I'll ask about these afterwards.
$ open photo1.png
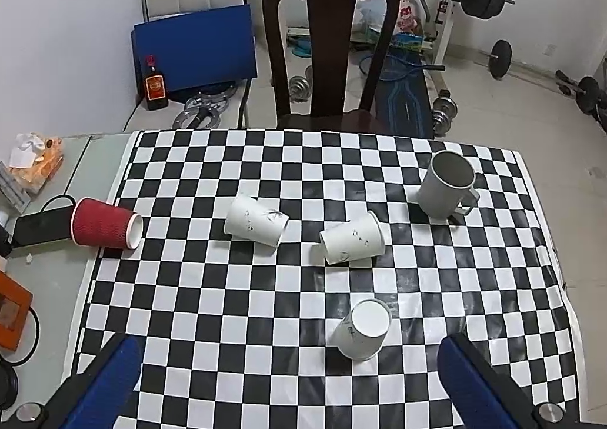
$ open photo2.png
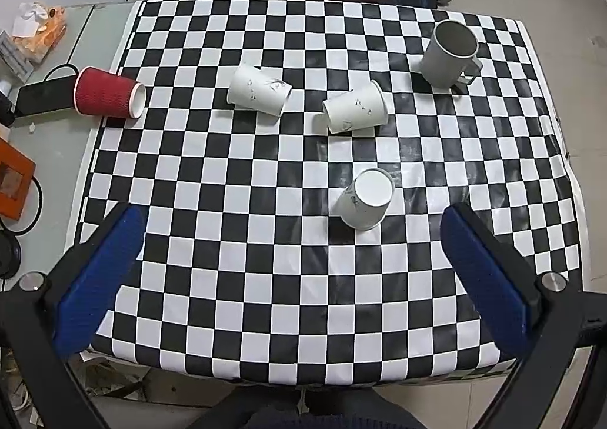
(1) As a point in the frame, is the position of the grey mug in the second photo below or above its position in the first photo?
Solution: above
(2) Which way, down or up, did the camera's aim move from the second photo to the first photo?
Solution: up
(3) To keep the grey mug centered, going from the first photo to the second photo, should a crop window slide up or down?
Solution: up
